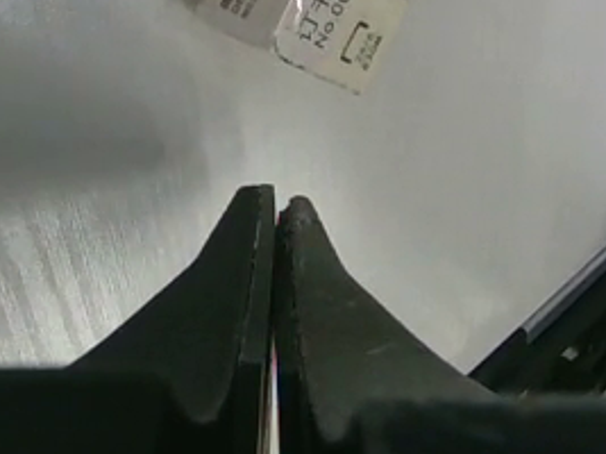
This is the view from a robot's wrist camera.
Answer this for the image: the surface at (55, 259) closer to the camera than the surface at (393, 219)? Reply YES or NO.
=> YES.
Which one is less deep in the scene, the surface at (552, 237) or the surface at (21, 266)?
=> The surface at (21, 266).
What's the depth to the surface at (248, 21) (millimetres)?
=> About 125 millimetres.
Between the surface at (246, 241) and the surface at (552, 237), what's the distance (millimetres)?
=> About 191 millimetres.
